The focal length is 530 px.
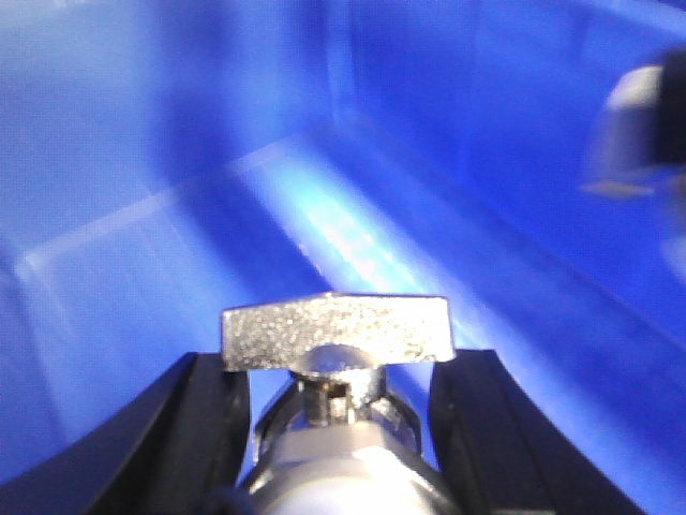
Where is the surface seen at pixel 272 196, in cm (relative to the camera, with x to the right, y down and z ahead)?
(-4.5, -3.0, 41.8)

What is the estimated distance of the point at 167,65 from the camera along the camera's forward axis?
0.352 meters

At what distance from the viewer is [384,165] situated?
0.442 m

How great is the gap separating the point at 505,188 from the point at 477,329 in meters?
0.099

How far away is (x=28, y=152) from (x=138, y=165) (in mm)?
69

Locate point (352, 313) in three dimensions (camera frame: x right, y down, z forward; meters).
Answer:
(0.004, 0.015, 0.102)

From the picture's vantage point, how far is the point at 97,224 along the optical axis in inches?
15.01

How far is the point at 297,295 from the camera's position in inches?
13.20

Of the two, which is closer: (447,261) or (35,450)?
(35,450)

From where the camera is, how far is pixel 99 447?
7.6 cm

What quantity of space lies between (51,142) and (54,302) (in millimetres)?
114

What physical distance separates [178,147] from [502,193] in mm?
231

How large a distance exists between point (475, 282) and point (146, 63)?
255 millimetres

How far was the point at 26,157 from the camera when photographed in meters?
0.330

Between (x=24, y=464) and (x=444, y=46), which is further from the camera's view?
(x=444, y=46)

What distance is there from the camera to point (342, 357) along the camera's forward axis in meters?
0.097

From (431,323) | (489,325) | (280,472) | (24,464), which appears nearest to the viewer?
(280,472)

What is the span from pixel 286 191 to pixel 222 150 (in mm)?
58

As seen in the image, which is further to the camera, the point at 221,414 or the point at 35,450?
the point at 35,450

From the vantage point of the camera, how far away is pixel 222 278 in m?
0.369

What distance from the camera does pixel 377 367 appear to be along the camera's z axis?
0.318 feet

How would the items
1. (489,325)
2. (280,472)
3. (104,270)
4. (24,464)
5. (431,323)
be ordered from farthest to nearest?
(104,270) → (489,325) → (24,464) → (431,323) → (280,472)

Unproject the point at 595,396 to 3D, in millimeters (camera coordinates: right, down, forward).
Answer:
(142, 87, 285)
